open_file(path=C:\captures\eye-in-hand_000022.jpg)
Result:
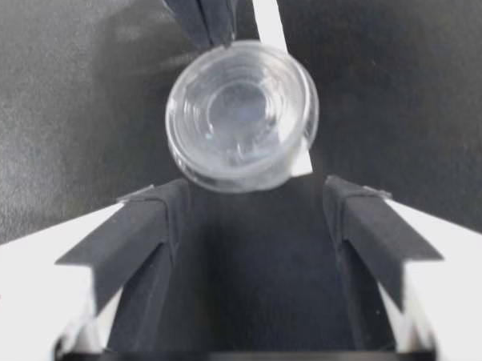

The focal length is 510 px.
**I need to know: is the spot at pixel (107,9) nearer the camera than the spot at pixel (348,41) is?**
no

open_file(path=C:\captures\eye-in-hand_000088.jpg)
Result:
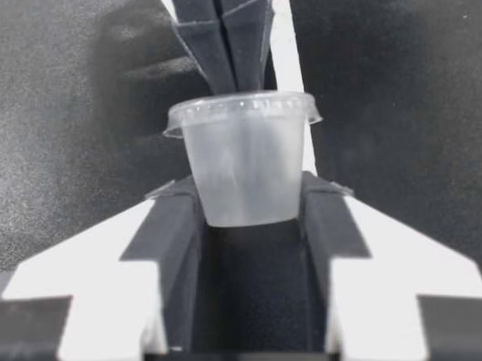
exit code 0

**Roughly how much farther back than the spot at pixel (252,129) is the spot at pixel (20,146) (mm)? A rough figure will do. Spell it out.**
eighty-four millimetres

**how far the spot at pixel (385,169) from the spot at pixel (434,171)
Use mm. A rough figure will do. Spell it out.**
fifteen millimetres

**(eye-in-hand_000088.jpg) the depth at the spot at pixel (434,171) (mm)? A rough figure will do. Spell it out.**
one hundred sixty millimetres

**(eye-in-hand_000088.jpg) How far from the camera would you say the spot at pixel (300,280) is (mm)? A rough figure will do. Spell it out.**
one hundred fifty-seven millimetres

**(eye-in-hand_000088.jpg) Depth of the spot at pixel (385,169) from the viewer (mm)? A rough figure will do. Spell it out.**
one hundred sixty-four millimetres

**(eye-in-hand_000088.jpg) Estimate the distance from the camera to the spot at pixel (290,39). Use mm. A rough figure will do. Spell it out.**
one hundred eighty-eight millimetres

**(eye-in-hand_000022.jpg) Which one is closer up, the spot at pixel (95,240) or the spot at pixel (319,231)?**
the spot at pixel (95,240)

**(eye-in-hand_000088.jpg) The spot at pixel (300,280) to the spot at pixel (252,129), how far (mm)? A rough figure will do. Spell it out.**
sixty-six millimetres

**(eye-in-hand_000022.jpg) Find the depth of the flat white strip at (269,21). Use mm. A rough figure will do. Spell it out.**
two hundred one millimetres

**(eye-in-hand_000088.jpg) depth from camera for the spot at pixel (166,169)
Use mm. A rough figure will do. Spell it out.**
one hundred seventy-seven millimetres

